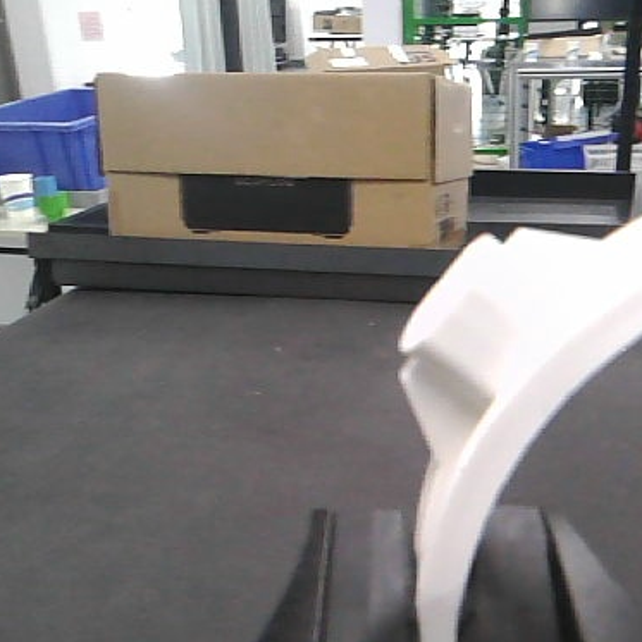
shallower of the blocky lug and the cardboard box: The blocky lug.
the cardboard box longest dimension: 19.4in.
estimated width of the cardboard box: 8.4in.
